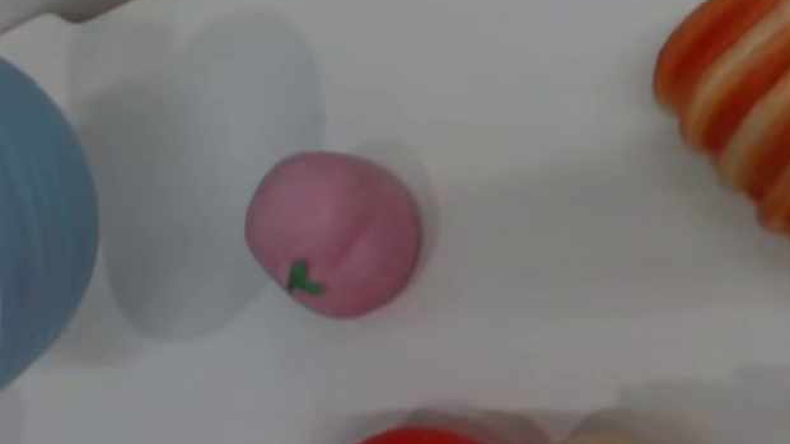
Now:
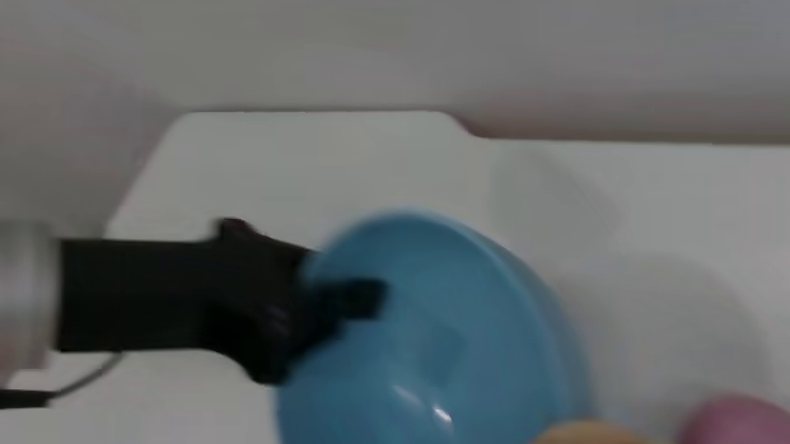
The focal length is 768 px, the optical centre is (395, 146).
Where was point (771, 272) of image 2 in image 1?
[352, 35]
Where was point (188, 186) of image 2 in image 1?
out of view
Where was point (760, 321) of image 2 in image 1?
[351, 86]
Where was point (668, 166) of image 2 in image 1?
out of view
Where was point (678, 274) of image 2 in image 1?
[280, 74]
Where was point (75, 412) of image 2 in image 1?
out of view
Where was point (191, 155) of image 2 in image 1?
out of view
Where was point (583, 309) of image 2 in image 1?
[211, 149]
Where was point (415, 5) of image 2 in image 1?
out of view
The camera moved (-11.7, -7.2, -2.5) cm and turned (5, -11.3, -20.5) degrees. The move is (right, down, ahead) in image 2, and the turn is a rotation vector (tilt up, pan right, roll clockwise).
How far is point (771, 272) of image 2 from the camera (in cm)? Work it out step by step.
In image 1: (352, 35)
Lens distortion: small
Without the rotation = (352, 35) rotated by (-5, 11.3, 20.5) degrees = (531, 120)
Shift in x = 531 - 771 = -240 px
Pixels from centre = 531 - 395 = 136 px
Depth = (focal length * move right - pixels from centre * move ahead) / shift = (768 * (-11.7) - 136 * (-2.5)) / (-240) = (-8985.6 - (-340)) / (-240) = -8645.6 / (-240) = 36.0 cm
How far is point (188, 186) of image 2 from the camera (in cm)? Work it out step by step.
In image 1: out of view, so can't triangulate
Depth: about 71.9 cm
